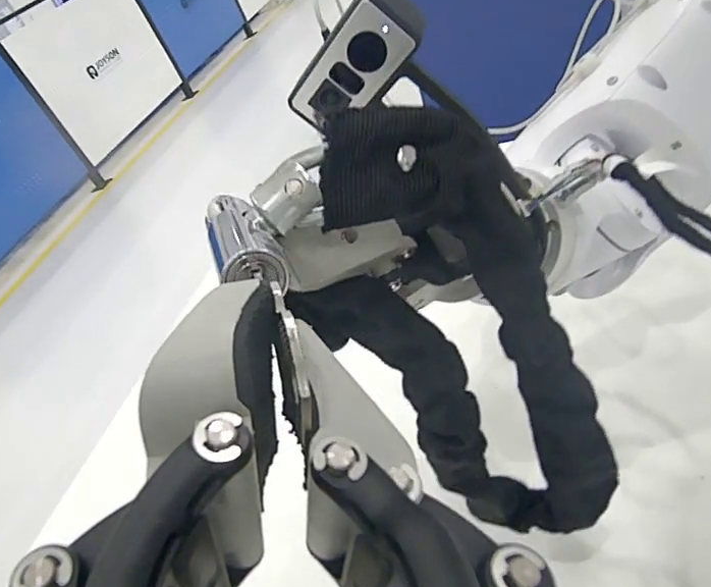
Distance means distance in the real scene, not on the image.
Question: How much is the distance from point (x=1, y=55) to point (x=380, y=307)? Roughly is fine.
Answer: approximately 3.8 m

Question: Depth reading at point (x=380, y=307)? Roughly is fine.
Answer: approximately 0.2 m

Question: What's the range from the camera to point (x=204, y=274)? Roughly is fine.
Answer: approximately 1.9 m

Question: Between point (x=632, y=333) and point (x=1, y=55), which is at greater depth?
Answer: point (x=1, y=55)

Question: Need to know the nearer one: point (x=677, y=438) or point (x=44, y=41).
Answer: point (x=677, y=438)

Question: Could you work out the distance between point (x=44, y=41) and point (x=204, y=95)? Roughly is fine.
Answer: approximately 1.3 m

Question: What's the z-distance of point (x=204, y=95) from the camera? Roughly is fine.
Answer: approximately 4.2 m

